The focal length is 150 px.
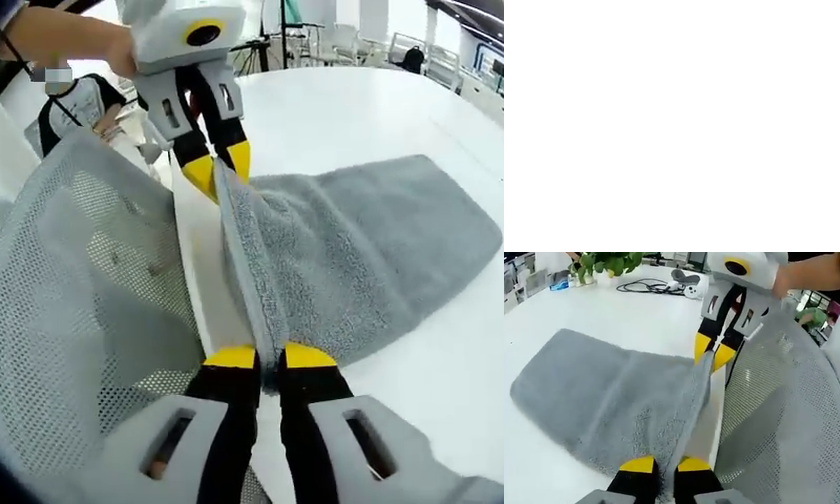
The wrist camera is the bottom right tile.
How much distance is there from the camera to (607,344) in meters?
0.268

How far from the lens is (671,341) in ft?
1.055

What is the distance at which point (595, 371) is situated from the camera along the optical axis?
0.219 metres

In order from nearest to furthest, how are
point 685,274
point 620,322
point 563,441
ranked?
point 563,441 < point 620,322 < point 685,274

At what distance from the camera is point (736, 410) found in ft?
0.708

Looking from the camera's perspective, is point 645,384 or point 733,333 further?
point 645,384

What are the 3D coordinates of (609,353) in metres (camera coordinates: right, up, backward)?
(-0.113, 0.046, -0.252)

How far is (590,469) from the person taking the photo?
0.133 metres

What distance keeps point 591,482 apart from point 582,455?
3.6cm

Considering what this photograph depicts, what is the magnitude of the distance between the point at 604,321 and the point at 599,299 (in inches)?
8.05

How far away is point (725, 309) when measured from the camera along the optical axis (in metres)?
0.178

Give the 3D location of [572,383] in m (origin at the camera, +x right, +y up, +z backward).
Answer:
(-0.152, -0.006, -0.190)

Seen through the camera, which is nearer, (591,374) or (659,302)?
(591,374)

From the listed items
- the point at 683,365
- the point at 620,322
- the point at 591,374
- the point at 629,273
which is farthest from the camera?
the point at 629,273

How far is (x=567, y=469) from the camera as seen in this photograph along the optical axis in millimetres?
123

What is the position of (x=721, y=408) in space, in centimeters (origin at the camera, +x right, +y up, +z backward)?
(8.0, -4.8, -22.9)

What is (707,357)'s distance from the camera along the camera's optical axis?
0.581ft

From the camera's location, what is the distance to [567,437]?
5.65 inches

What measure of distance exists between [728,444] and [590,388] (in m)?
0.215

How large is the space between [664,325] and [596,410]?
0.268 meters

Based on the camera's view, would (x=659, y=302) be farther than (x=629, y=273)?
No

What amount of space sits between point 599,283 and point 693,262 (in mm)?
6478

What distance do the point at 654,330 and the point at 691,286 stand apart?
371 mm
